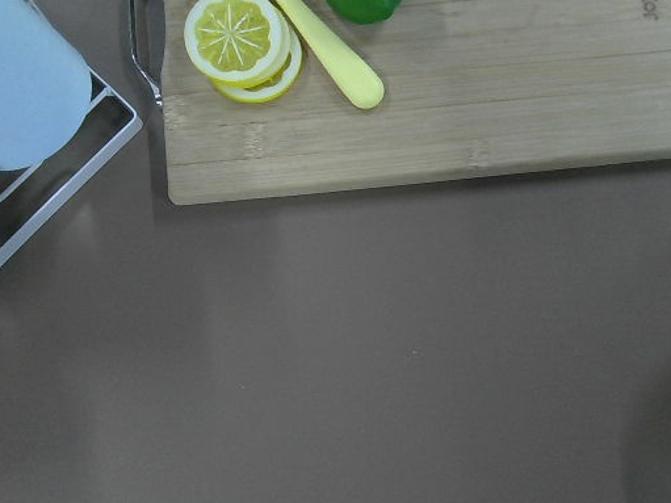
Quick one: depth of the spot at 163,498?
It's about 0.341 m away.
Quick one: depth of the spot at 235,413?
It's about 0.351 m away.
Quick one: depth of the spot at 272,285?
It's about 0.367 m away.
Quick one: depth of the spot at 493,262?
It's about 0.375 m away.
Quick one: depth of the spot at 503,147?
It's about 0.373 m away.
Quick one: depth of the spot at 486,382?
It's about 0.361 m away.
